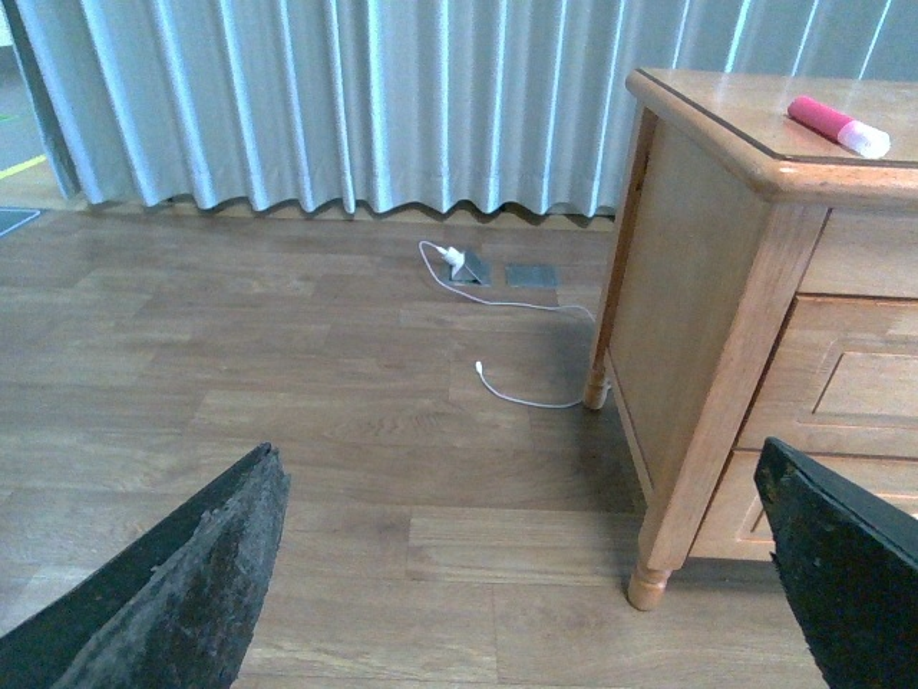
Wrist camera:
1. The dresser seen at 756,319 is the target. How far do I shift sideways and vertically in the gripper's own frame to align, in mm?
Right: 212 mm / down: 120 mm
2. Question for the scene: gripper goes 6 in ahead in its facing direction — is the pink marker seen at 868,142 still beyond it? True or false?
True
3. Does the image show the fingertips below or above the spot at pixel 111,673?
Above
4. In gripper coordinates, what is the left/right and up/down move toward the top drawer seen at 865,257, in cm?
Right: 27.3 cm / down: 6.9 cm
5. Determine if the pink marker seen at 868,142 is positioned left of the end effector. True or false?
False
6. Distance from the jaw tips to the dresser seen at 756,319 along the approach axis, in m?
0.299 m
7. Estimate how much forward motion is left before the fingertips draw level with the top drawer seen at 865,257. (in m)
0.294 m
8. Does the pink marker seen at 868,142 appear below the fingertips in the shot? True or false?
False
